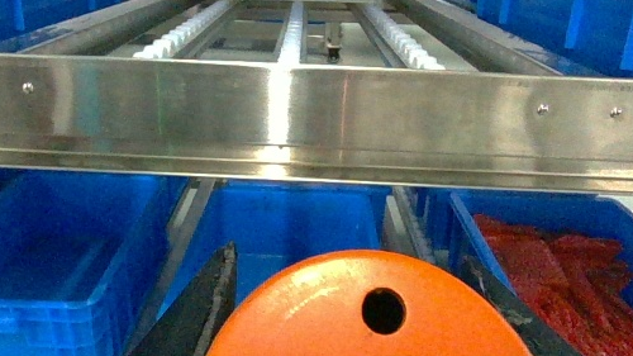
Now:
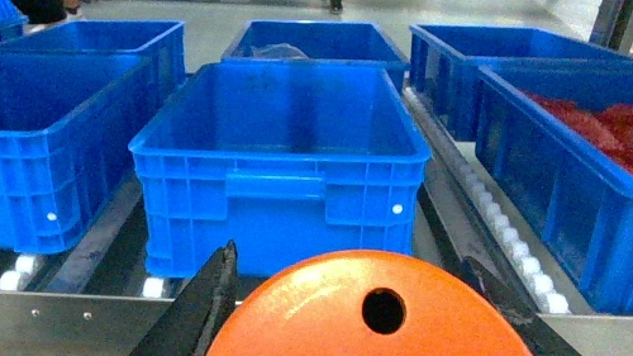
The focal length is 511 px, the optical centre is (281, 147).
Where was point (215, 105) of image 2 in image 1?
[222, 223]
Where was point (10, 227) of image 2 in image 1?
out of view
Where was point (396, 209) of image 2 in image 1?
out of view
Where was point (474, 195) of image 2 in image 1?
hidden
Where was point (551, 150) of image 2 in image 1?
hidden
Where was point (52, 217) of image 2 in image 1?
out of view
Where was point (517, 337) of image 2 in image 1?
on the gripper
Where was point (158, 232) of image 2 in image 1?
out of view
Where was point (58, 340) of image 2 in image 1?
out of view
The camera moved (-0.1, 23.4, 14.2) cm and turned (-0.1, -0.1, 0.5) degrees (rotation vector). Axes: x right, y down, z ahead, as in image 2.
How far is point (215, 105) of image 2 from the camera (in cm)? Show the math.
Match in image 1: (222, 223)
Lens distortion: small
Corrected for the turn = (222, 223) rotated by (0.1, 0.1, -0.5) degrees = (224, 223)
Disparity in y = 223 − 105 = 118 px
Pixels from centre = 223 − 147 = 76 px
Depth = (focal length × move down − pixels from centre × move ahead) ÷ disparity = (511 × 23.4 − 76 × 14.2) ÷ 118 = (11957.4 − 1079.2) ÷ 118 = 10878.2 ÷ 118 = 92.2 cm
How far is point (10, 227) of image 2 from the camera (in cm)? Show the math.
Match in image 1: out of view, so can't triangulate
Depth by eye ≈ 61.5 cm
